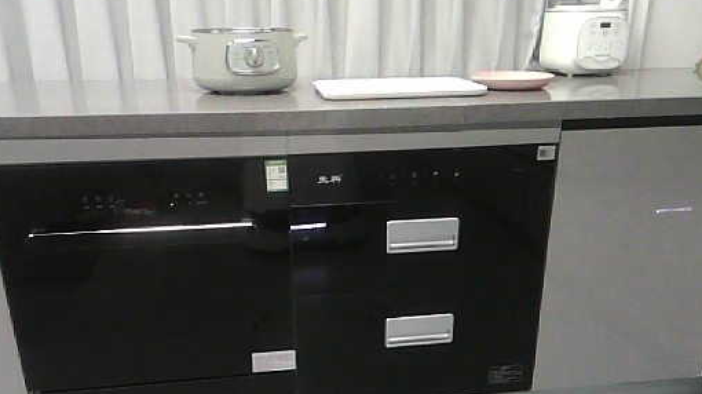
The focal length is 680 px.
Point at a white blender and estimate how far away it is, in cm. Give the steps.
Position in the image: (587, 21)
Edge pixels: (543, 32), (626, 32)
Apparent size = 626 - 543 = 83 px
Physical size: about 21.8 cm
Distance from the camera = focal length * physical size / apparent size = 680 * 21.8 / 83 = 178.6 cm
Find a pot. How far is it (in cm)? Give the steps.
Position in the image: (237, 59)
Edge pixels: (241, 28), (241, 92)
Apparent size = 92 - 28 = 64 px
Physical size: about 13.5 cm
Distance from the camera = focal length * physical size / apparent size = 680 * 13.5 / 64 = 143.4 cm
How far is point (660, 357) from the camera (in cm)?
175.4
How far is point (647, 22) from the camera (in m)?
2.023
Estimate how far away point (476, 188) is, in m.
1.488
